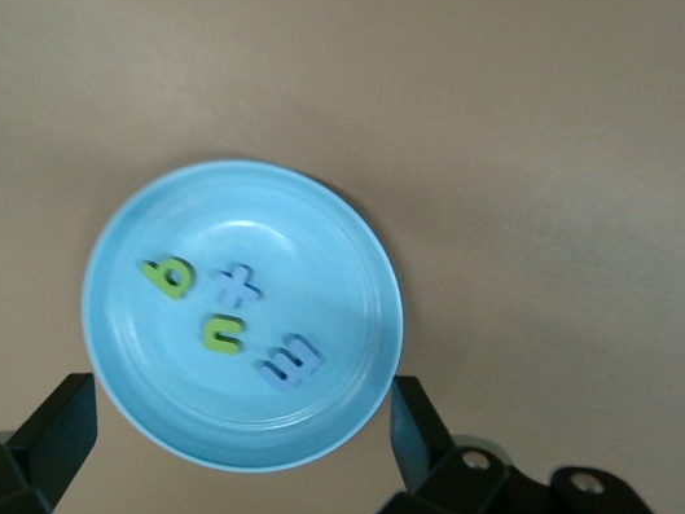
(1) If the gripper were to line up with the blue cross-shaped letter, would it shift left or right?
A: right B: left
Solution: B
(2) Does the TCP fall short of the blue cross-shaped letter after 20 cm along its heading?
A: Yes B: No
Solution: B
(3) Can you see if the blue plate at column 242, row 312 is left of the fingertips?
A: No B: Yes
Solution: B
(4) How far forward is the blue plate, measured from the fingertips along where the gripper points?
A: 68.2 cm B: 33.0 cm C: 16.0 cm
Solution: C
